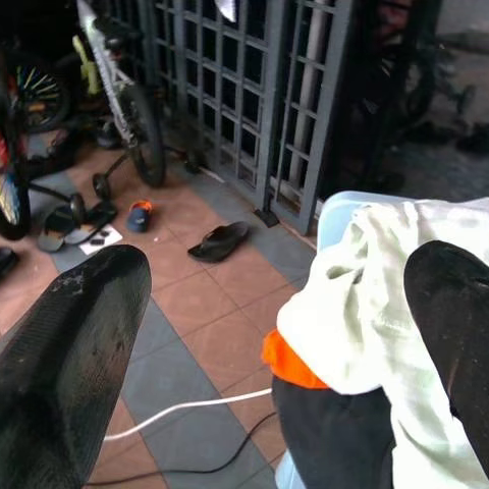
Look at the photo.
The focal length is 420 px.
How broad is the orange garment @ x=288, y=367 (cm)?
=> 2.3 centimetres
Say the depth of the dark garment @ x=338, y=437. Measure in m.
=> Estimated at 0.283 metres.
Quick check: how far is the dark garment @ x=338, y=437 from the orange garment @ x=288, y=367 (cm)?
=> 6.9 centimetres
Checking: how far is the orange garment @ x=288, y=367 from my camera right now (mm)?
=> 336 millimetres.
